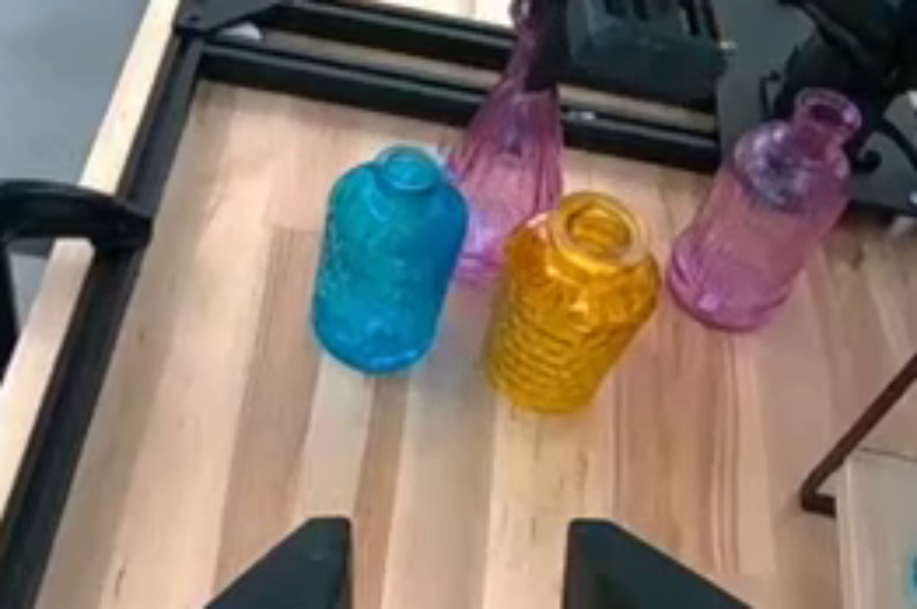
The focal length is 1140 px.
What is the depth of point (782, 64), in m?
0.696
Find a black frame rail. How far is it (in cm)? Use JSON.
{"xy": [260, 33], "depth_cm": 66.0}
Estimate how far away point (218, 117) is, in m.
0.642
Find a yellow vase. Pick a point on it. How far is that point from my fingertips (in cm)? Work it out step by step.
Where the fingertips would meet: at (476, 572), depth ~ 11.0 cm
Yellow vase: at (579, 295), depth ~ 48.7 cm
Forward = object depth - fingertip depth = 48.7 - 11.0 = 37.7 cm
Right of the fingertips ~ 7.9 cm
Down from the fingertips ~ -5.3 cm
Straight-line distance = sqrt(forward**2 + right**2 + down**2) = sqrt(37.7**2 + 7.9**2 + (-5.3)**2) = 38.9 cm
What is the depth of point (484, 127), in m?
0.534
